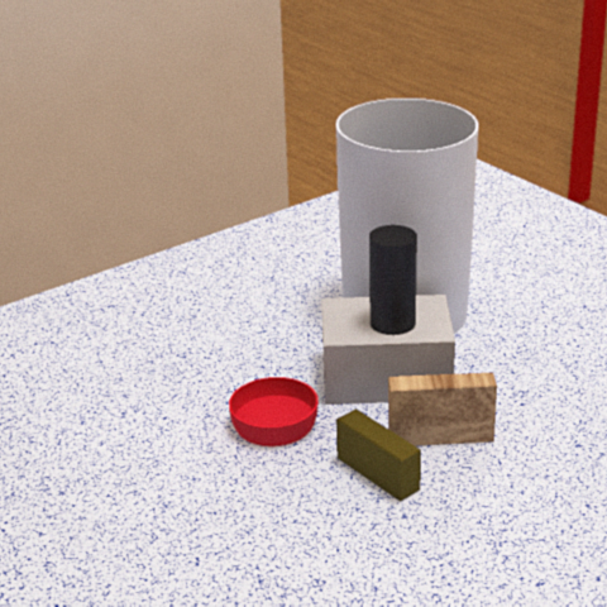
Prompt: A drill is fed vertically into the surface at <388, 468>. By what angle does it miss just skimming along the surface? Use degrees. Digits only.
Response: 0

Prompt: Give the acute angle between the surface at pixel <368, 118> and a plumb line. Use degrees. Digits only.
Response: 0

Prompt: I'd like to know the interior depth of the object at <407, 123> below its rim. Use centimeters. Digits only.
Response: 13.4

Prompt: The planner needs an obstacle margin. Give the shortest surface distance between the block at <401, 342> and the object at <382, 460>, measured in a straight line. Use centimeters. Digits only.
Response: 4.5

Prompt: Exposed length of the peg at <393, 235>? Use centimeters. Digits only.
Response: 5.9

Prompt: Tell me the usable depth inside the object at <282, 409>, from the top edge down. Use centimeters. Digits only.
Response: 1.2

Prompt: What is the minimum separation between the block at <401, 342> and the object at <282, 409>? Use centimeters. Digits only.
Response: 0.8

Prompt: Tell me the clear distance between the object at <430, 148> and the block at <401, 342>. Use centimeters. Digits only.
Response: 0.6

